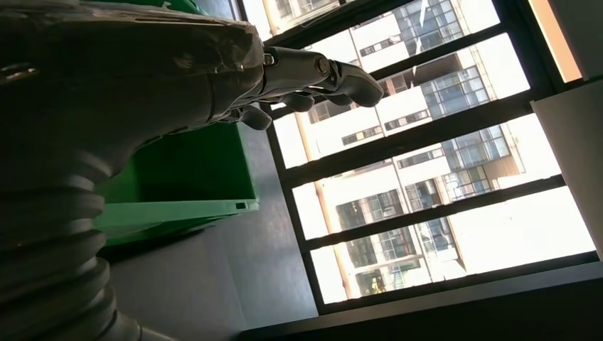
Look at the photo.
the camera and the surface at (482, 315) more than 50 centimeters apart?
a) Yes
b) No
b
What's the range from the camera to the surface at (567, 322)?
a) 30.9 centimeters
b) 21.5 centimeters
a
